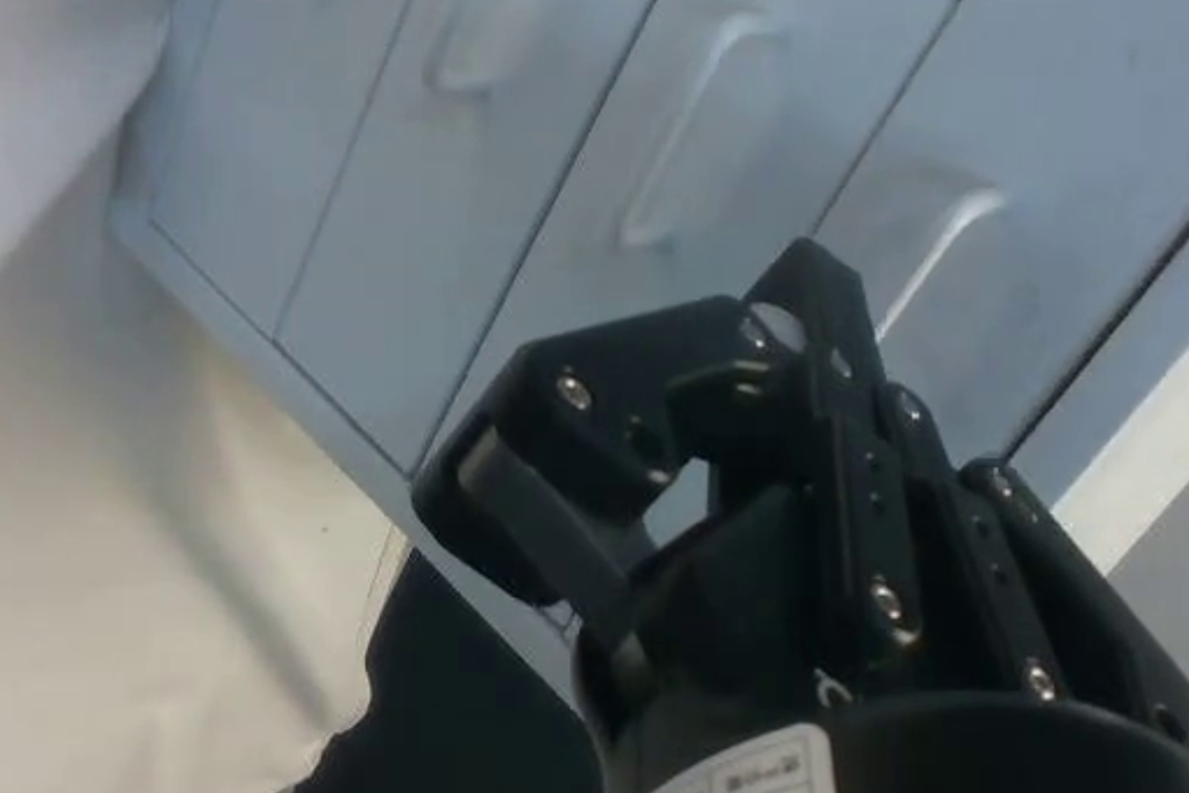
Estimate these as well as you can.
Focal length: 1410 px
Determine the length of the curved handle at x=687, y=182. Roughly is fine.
7 cm
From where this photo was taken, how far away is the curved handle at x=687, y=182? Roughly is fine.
39 cm
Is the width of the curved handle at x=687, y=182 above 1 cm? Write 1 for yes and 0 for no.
1
